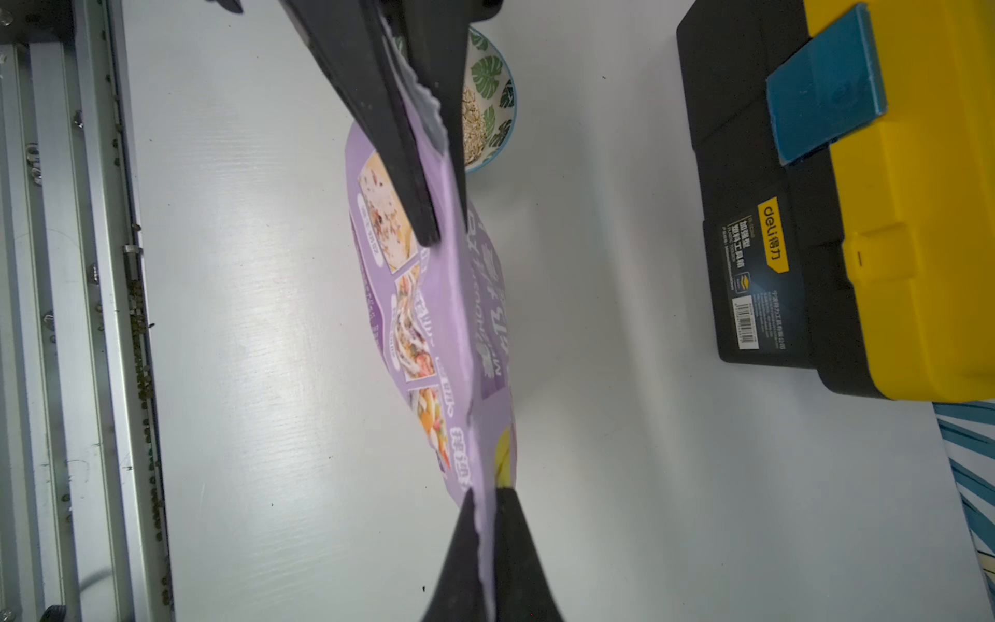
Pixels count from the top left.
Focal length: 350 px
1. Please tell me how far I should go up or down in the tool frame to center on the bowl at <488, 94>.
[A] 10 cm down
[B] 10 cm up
[B]
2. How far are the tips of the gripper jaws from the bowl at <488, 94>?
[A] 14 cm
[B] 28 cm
[B]
